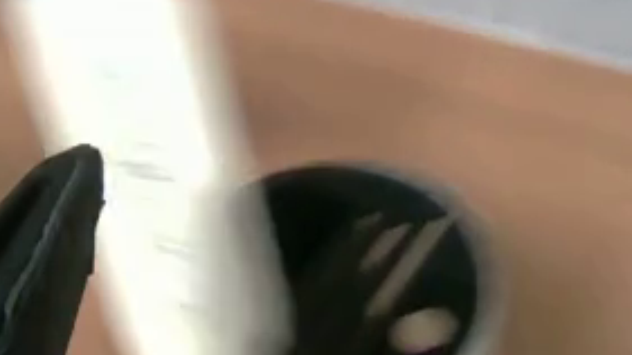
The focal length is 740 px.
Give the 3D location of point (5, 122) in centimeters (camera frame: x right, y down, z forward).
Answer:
(-34.5, -6.1, 82.9)

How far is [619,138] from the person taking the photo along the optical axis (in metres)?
0.670

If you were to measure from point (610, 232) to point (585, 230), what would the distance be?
1.9cm

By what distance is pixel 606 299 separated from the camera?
0.541 metres

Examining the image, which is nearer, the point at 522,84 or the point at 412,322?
the point at 412,322

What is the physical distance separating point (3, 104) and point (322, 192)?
0.623m

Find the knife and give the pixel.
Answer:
(120, 102)

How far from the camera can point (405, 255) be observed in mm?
331

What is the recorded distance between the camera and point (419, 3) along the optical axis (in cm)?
81.9

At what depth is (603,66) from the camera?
0.735 metres

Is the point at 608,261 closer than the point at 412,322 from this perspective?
No

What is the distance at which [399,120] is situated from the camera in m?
0.737

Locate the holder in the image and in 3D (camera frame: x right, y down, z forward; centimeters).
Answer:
(367, 347), at (2.1, 7.0, 30.1)

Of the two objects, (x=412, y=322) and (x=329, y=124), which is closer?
(x=412, y=322)

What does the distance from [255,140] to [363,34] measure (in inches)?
7.67

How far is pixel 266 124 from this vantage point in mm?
760

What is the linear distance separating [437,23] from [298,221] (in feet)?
1.713

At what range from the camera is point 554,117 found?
705 mm

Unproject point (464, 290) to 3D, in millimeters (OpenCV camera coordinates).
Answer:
(63, 48, 312)
